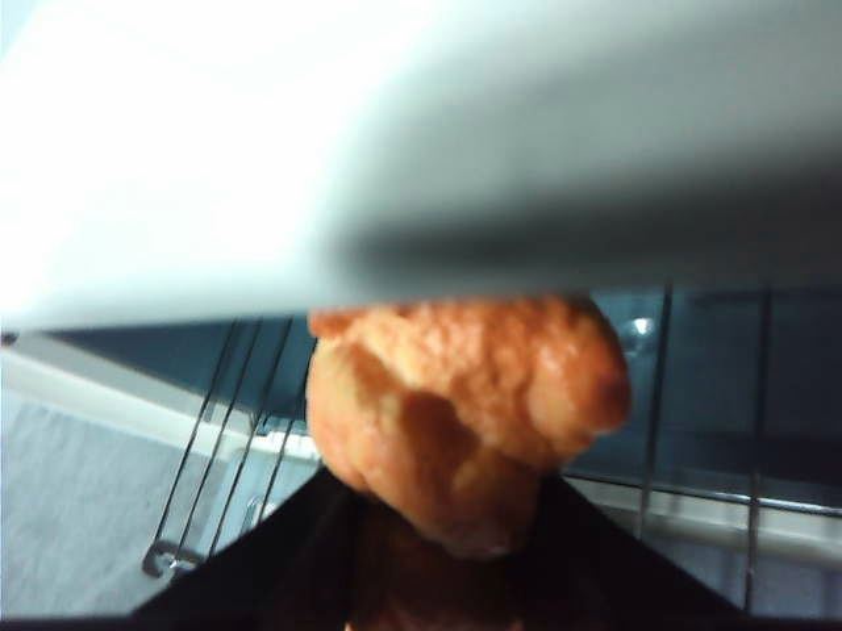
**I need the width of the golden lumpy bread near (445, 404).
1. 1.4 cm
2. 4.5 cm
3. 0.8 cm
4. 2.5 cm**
2

